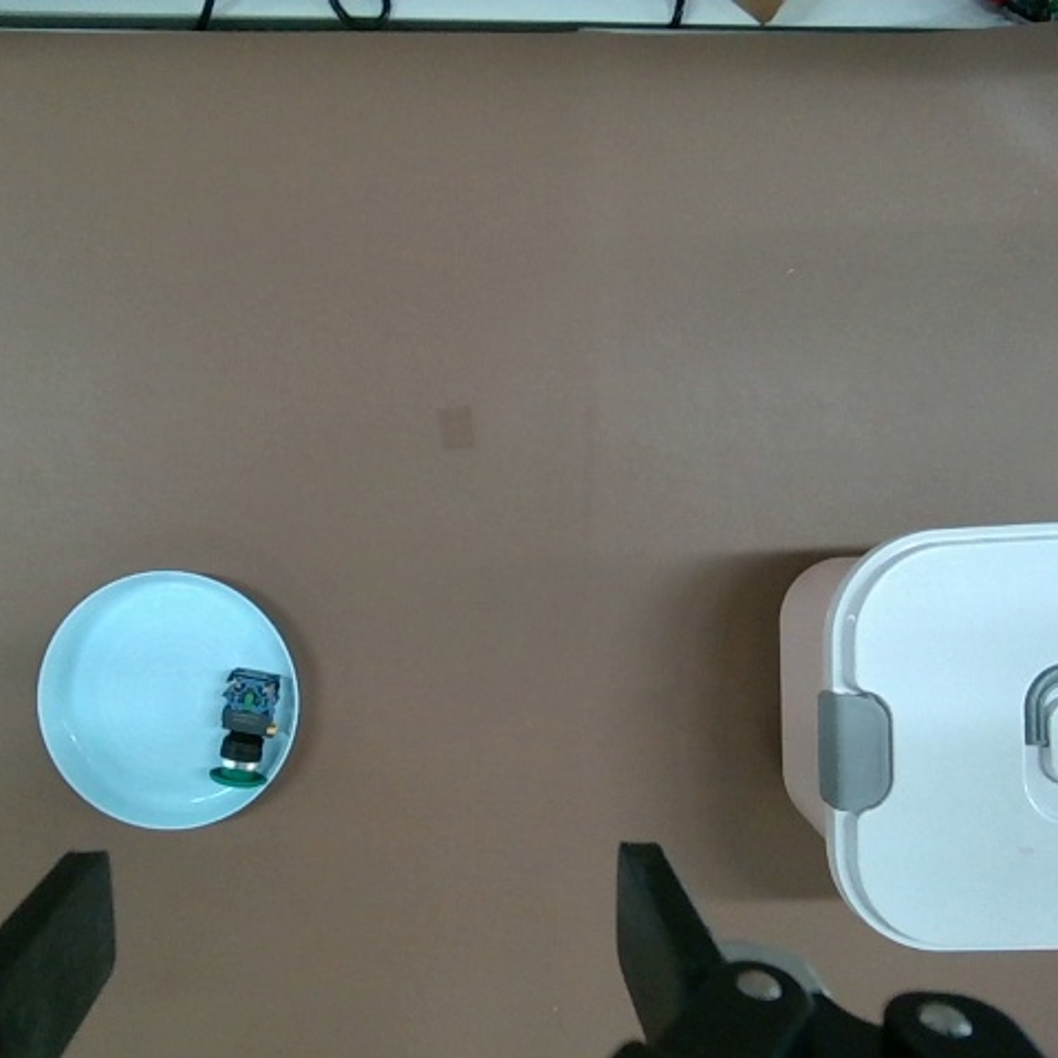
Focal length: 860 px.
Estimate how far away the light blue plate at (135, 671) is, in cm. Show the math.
Physical size ≈ 18.3 cm
Opposite edges: (168, 571), (168, 827)
Size in the image = 827 - 571 = 256 px
Distance = focal length * physical size / size in the image = 860 * 18.3 / 256 = 61.5 cm
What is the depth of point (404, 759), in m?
0.62
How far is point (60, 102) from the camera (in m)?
0.61
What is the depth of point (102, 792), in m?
0.61
